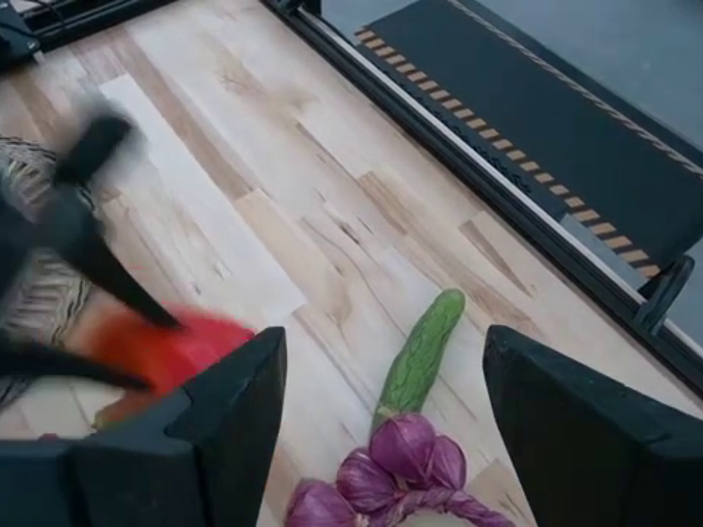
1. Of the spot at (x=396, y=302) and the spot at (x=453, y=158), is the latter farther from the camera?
Yes
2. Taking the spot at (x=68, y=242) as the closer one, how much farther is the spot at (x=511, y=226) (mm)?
304 mm
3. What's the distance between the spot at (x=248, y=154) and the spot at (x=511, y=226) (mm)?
313 mm
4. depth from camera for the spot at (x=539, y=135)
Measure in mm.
1661 mm
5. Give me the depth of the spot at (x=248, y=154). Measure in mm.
568 mm
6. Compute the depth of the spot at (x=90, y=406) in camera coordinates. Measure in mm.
415 mm
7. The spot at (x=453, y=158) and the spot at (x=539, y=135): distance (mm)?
1271 mm
